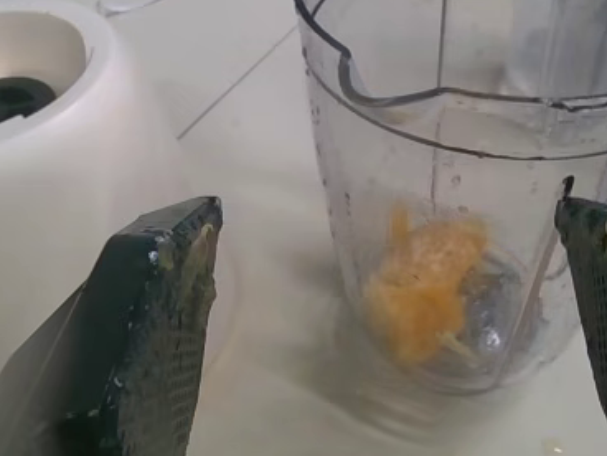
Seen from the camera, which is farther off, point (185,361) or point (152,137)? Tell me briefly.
Point (152,137) lies farther out.
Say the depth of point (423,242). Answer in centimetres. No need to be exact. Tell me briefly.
21 cm or so.
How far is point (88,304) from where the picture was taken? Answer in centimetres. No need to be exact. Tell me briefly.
It's about 7 cm away.
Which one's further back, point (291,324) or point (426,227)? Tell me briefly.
Point (291,324) is further away.
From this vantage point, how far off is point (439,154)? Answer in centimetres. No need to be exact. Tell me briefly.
I'd estimate 17 cm.
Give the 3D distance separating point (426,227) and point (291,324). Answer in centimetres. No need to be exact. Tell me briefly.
~14 cm
